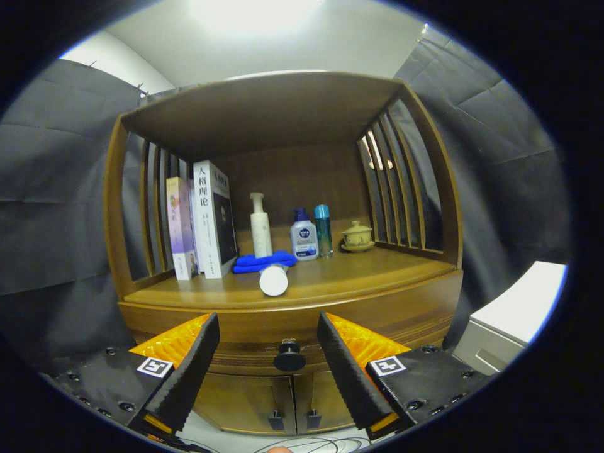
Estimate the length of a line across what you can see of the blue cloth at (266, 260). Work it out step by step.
Real size ≈ 12.5 cm
Opposite edges: (234, 265), (294, 257)
Size in pixels = √((294 − 234)² + (265 − 257)²) = 61 px
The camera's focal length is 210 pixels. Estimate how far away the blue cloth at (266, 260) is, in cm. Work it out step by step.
Distance from the camera = focal length × real size / size in pixels = 210 × 12.5 / 61 = 43.0 cm
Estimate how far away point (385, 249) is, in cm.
45.2
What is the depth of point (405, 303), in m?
0.22
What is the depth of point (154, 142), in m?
0.38
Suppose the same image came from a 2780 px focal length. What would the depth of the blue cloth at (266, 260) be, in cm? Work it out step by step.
Distance from the camera = focal length × real size / size in pixels = 2780 × 12.5 / 61 = 569.7 cm
